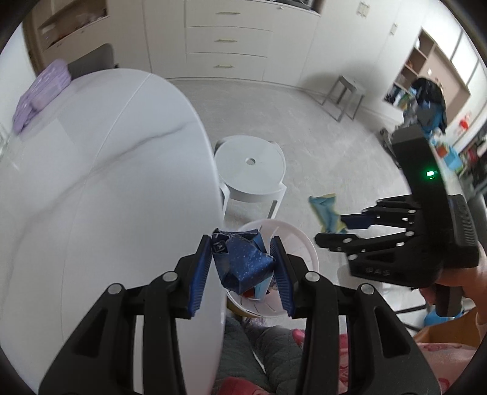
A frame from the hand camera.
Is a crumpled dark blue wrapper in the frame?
yes

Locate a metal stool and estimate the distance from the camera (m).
(351,84), 1.22 m

